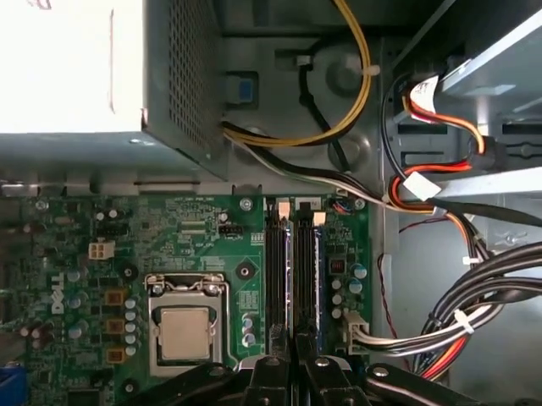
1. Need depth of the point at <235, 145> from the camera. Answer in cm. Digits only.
22.5
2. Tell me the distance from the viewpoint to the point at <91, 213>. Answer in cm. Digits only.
21.5
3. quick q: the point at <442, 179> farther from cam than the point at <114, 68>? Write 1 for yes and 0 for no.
1
